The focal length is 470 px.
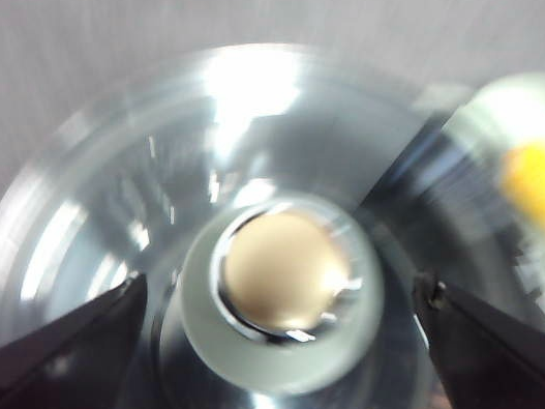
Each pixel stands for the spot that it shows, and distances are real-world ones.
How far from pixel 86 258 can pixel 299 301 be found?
0.137 meters

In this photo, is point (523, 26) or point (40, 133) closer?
point (40, 133)

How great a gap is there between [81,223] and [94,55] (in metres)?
0.233

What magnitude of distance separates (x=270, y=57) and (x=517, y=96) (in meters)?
0.276

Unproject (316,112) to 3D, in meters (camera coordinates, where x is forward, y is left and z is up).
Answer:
(0.242, -0.023, 0.048)

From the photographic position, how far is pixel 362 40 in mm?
427

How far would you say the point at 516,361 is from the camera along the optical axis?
0.289 ft

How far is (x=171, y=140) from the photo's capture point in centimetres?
23.7

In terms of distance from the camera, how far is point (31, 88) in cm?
39.0

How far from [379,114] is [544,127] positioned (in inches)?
9.50

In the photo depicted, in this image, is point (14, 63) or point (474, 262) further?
point (14, 63)

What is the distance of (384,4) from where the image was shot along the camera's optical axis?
44.4 centimetres

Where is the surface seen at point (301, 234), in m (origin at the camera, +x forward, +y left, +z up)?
(0.147, -0.009, -0.009)

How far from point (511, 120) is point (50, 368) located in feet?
1.331

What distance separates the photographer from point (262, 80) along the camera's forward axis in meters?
0.232

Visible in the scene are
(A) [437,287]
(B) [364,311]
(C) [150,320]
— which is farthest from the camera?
(C) [150,320]

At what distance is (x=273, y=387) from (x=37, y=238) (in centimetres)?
12.6

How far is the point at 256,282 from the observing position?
142mm

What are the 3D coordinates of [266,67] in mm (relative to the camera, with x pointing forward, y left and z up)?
(230, 3, 67)

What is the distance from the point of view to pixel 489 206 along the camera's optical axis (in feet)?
0.716

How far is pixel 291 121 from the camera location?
248 millimetres

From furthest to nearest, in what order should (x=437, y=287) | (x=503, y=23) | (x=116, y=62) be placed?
1. (x=503, y=23)
2. (x=116, y=62)
3. (x=437, y=287)

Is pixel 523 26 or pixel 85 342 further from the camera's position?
pixel 523 26
